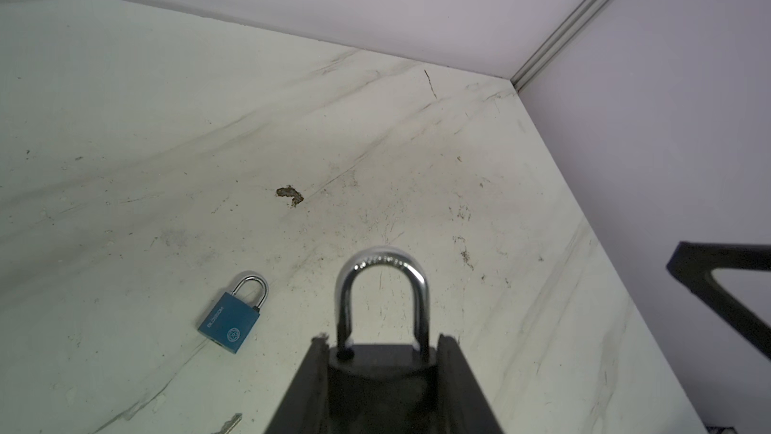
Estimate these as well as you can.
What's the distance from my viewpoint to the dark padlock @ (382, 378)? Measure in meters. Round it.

It's 0.08 meters away.

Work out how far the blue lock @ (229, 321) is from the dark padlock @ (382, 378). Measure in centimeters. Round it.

My estimate is 25 centimeters.

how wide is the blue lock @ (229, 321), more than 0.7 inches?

Yes

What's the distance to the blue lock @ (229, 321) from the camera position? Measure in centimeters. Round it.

The blue lock @ (229, 321) sits about 28 centimeters away.

